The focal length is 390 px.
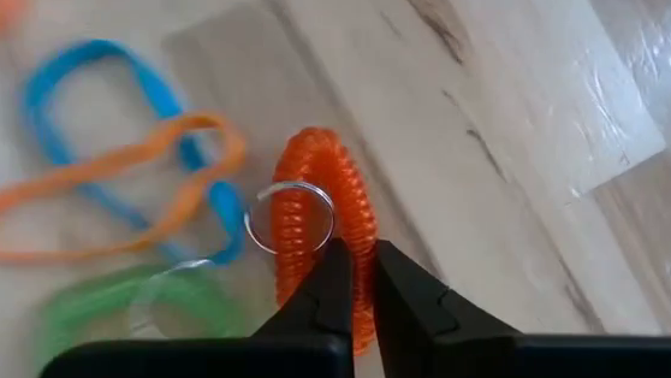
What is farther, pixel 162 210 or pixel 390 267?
pixel 162 210

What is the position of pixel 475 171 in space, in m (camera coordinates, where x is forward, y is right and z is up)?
(0.121, 0.044, 0.005)

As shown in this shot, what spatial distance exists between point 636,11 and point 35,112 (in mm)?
193

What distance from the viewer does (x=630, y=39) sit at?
0.424 feet

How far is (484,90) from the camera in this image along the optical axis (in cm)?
12.4

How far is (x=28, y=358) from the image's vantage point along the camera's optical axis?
0.349 ft

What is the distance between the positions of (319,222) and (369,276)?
0.023 m

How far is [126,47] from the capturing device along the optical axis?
115mm

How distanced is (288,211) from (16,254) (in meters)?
0.078

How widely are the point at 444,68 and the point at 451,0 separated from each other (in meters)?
0.023

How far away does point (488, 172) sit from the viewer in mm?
122

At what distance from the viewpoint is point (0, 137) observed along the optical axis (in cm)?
11.0

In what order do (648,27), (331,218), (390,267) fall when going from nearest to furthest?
(390,267) < (331,218) < (648,27)

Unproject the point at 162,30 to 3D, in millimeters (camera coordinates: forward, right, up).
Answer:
(116, -52, 48)

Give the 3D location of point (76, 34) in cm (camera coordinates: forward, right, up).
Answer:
(11.4, -7.8, 4.6)

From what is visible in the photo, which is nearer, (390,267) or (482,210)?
(390,267)

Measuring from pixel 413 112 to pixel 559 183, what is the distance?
0.052 metres

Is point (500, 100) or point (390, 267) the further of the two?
point (500, 100)

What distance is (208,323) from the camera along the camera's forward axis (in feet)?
0.351

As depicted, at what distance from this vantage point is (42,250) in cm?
10.8

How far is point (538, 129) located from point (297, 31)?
0.082 meters

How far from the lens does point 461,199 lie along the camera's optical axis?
0.394 ft

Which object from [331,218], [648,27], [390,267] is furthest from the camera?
[648,27]
